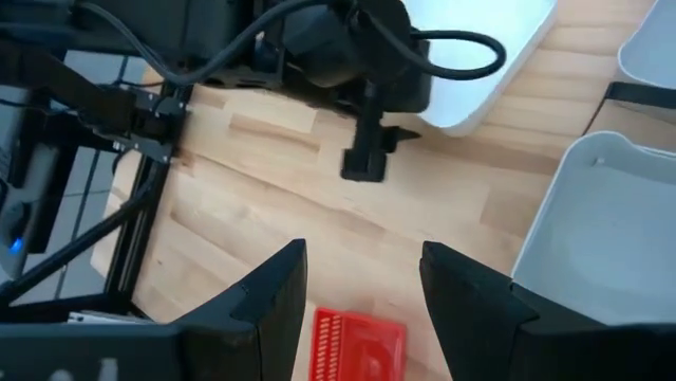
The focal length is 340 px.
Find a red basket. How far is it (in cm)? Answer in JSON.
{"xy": [357, 342], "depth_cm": 45.0}
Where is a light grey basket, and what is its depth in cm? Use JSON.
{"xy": [597, 257], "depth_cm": 33.6}
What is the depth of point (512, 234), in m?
0.379
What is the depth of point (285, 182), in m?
0.543
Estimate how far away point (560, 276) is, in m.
0.348
